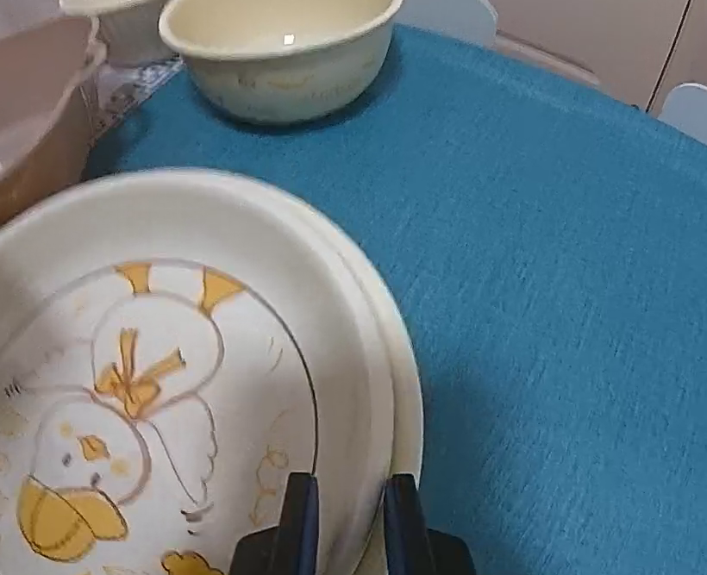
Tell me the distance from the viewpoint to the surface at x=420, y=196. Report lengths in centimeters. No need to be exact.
23 centimeters.
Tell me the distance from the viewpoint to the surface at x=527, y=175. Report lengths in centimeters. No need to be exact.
23 centimeters.
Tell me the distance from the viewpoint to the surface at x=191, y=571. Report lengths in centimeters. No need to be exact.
13 centimeters.
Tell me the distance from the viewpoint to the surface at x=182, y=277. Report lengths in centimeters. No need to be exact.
18 centimeters.
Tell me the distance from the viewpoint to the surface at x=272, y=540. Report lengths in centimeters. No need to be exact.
9 centimeters.
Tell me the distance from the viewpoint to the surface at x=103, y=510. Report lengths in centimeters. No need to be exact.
14 centimeters.
